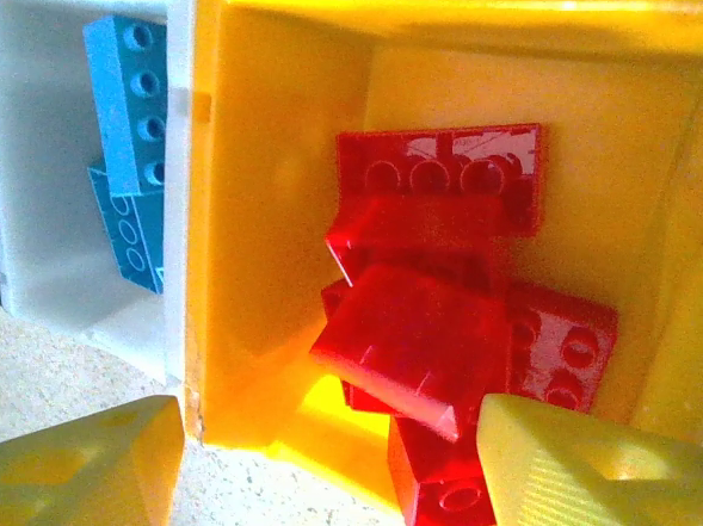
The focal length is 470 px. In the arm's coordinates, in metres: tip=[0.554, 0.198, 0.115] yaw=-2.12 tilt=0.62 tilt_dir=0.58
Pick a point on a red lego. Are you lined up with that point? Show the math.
Red lego: pixel (563, 334)
Spot straight below the gripper: (375, 376)
Offset right in the image ≈ 0.034 m
Offset up in the image ≈ -0.002 m
Image right, in the arm's axes = (cos(yaw), sin(yaw)) = (cos(-2.12), sin(-2.12)) = (-0.522, -0.853)
Image up, in the arm's axes = (-sin(yaw), cos(yaw)) = (0.853, -0.522)
Move = offset right · image right + offset up · image up = 0.034 · (-0.522, -0.853) + (-0.002) · (0.853, -0.522) = (-0.019, -0.028) m
Target = tip + move = (0.554, 0.198) + (-0.019, -0.028) = (0.535, 0.170) m
Distance to move = √((-0.019)² + (-0.028)²) = 0.034 m
Lined up (within 0.02 m)? 0.034 ≥ 0.02, so no
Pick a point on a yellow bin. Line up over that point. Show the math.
Yellow bin: pixel (319, 45)
Spot straight below the gripper: (375, 376)
Offset right in the image ≈ -0.035 m
Offset up in the image ≈ 0.082 m
Image right, in the arm's axes = (cos(yaw), sin(yaw)) = (cos(-2.12), sin(-2.12)) = (-0.522, -0.853)
Image up, in the arm's axes = (-sin(yaw), cos(yaw)) = (0.853, -0.522)
Move = offset right · image right + offset up · image up = -0.035 · (-0.522, -0.853) + 0.082 · (0.853, -0.522) = (0.088, -0.013) m
Target = tip + move = (0.554, 0.198) + (0.088, -0.013) = (0.642, 0.185) m
Distance to move = √(0.088² + (-0.013)²) = 0.089 m
Lined up already (within 0.02 m)? 0.089 ≥ 0.02, so no
